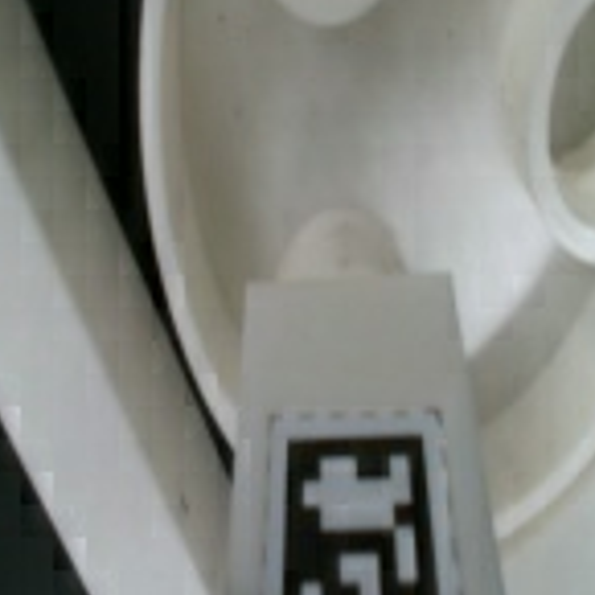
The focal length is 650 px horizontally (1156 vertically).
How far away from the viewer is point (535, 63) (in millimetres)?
128

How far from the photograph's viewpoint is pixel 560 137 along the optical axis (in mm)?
142

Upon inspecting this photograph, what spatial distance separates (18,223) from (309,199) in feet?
0.194

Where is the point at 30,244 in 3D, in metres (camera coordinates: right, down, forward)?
(-0.049, -0.005, 0.121)

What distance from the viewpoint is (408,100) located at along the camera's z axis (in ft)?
0.461

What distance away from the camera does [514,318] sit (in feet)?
0.490

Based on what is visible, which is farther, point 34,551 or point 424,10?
point 34,551

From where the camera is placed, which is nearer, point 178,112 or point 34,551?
point 178,112

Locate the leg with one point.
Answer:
[363,498]

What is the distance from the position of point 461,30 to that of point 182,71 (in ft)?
0.195

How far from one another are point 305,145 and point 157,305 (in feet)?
0.132

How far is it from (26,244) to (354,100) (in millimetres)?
68

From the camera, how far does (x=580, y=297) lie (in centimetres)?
14.7

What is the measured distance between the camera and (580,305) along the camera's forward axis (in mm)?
148

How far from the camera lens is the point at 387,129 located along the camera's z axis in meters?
0.142

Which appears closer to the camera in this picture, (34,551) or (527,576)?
(527,576)

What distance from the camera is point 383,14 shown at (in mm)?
137

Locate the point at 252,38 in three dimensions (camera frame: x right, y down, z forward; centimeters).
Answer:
(-1.0, -3.1, 14.0)
